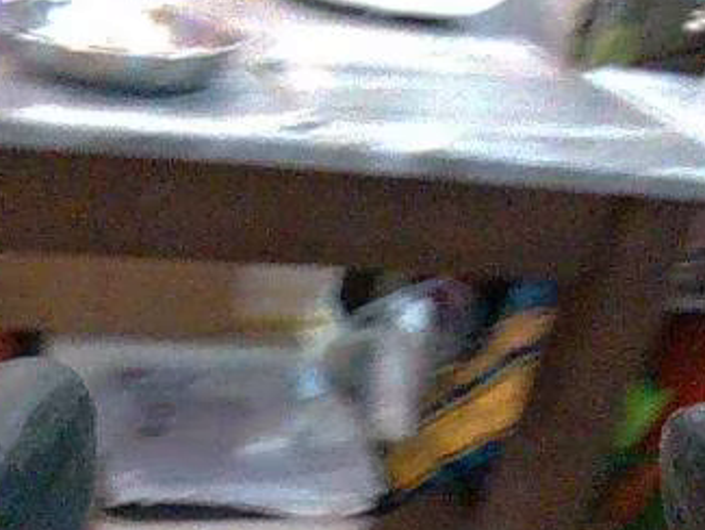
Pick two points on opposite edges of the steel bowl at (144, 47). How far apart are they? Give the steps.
Physical span ≈ 13.1 cm
Opposite edges: (13, 45), (237, 50)
Apparent span = √((237 - 13)² + (50 - 45)²) = 224 px
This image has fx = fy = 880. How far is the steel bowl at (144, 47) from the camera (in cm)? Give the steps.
Distance from the camera = focal length · physical span / apparent span = 880 · 13.1 / 224 = 51.5 cm
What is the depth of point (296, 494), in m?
0.952
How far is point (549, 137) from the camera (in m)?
0.583
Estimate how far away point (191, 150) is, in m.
0.493
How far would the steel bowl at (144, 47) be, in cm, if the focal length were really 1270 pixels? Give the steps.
Distance from the camera = focal length · physical span / apparent span = 1270 · 13.1 / 224 = 74.3 cm
